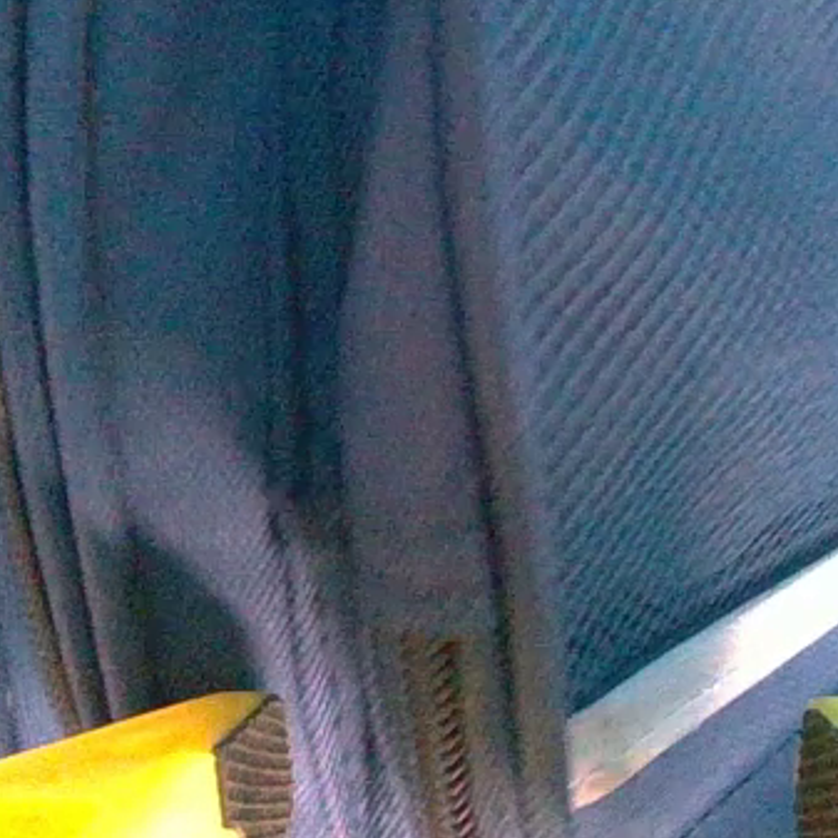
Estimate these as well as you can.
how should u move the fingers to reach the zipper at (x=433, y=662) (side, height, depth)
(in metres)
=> 0.009 meters left; 0.012 meters up; 0.002 meters back
